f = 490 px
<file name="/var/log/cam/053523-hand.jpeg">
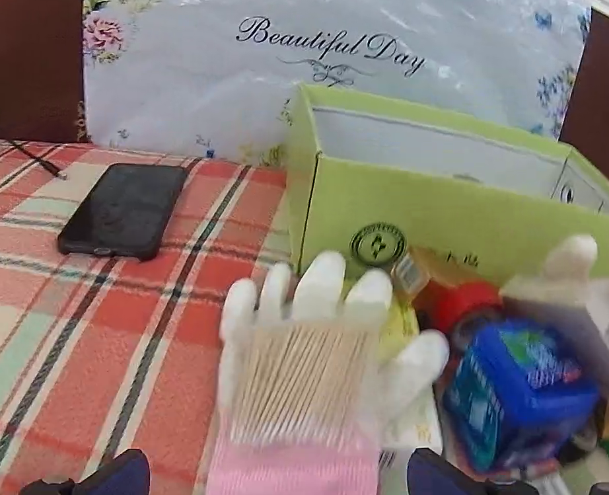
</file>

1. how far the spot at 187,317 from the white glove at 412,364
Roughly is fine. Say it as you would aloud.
one hundred twenty-nine millimetres
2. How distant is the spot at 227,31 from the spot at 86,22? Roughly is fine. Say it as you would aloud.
one hundred forty-three millimetres
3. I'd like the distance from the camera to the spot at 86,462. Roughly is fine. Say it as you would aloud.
one hundred eighty-four millimetres
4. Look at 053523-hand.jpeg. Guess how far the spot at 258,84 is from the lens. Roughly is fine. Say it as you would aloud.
four hundred fifty-six millimetres
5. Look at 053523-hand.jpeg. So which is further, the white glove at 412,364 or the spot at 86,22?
the spot at 86,22
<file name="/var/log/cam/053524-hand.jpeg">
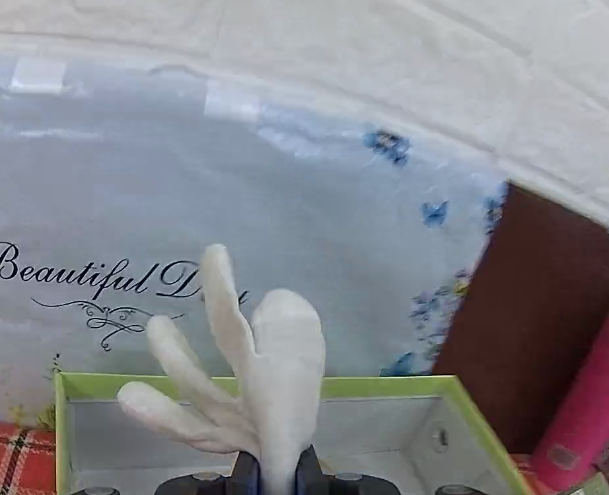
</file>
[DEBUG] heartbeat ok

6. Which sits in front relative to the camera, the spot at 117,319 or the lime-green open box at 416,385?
the spot at 117,319
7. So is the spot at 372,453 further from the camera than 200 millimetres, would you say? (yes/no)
yes
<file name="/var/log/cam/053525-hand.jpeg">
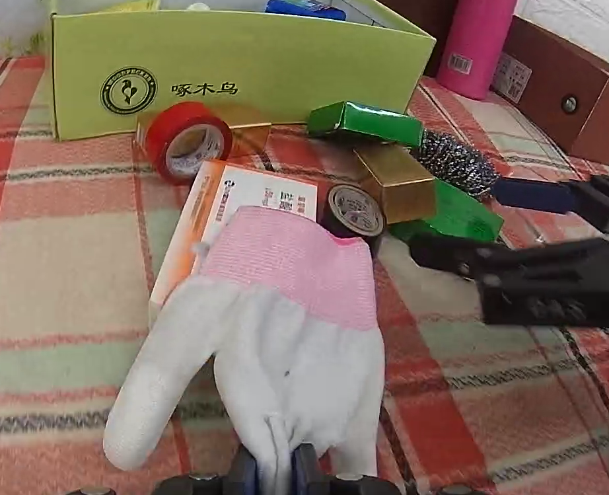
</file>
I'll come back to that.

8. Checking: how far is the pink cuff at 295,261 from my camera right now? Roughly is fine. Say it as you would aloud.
one hundred ninety-six millimetres
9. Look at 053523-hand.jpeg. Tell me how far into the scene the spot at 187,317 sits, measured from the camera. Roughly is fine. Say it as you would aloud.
two hundred seventy-four millimetres
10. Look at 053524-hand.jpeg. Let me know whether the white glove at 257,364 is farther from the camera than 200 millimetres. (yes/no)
no
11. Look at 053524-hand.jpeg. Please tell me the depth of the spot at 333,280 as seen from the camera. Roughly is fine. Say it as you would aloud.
three hundred twelve millimetres
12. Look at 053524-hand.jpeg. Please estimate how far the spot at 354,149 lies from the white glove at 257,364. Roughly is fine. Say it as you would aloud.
one hundred seventy-one millimetres
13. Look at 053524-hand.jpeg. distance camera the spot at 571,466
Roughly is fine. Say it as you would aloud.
three hundred eighty-one millimetres
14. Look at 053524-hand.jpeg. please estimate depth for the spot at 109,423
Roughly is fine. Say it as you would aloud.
two hundred sixty-three millimetres
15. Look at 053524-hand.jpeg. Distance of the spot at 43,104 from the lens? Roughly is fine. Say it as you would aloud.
two hundred twenty-nine millimetres
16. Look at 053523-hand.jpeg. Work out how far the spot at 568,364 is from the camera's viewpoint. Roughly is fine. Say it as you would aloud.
two hundred seven millimetres
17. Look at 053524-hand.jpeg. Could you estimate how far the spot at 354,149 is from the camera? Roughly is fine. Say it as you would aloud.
two hundred eighty millimetres
